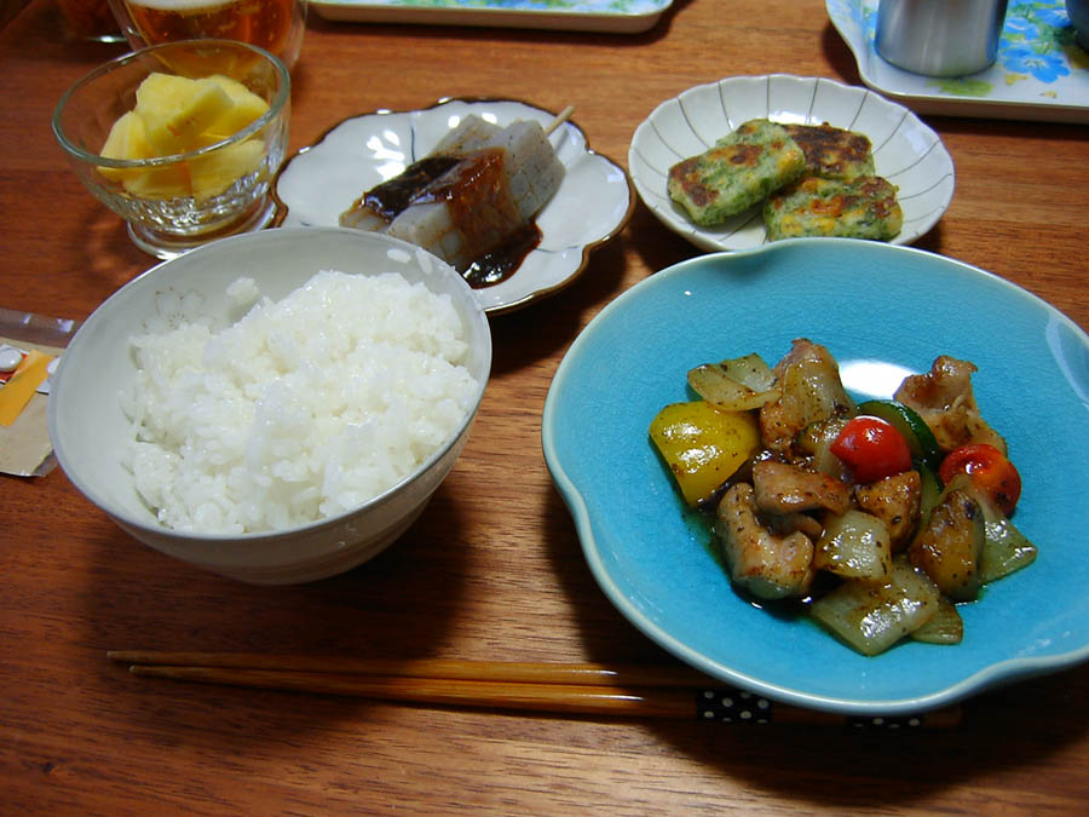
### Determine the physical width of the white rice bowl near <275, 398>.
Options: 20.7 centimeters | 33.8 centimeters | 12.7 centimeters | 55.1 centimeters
12.7 centimeters

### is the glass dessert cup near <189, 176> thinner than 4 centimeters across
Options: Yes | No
No

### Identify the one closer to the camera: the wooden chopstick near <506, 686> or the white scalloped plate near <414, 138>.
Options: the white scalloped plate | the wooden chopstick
the wooden chopstick

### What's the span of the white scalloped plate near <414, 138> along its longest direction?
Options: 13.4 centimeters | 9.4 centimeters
13.4 centimeters

